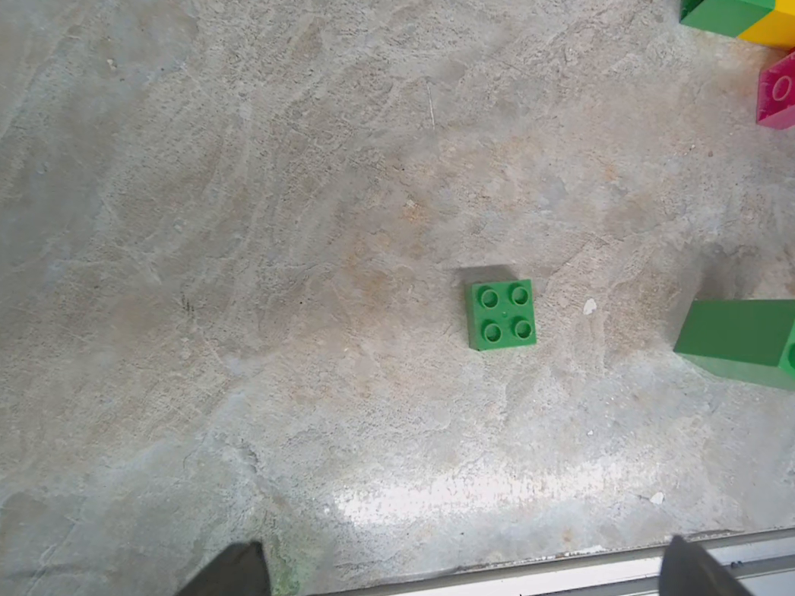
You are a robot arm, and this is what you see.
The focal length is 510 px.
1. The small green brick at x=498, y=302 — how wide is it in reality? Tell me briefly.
Maybe 3.3 centimetres.
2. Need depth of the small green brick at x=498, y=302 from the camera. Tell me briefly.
Looks like 25.2 centimetres.
